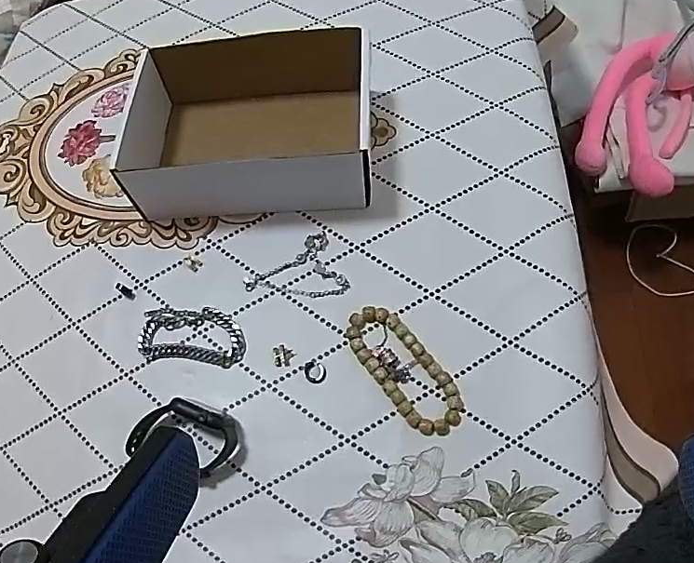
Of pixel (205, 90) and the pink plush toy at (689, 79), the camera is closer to pixel (205, 90).
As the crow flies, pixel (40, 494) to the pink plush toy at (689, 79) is ninety-six centimetres.
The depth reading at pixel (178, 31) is fifty-three centimetres.
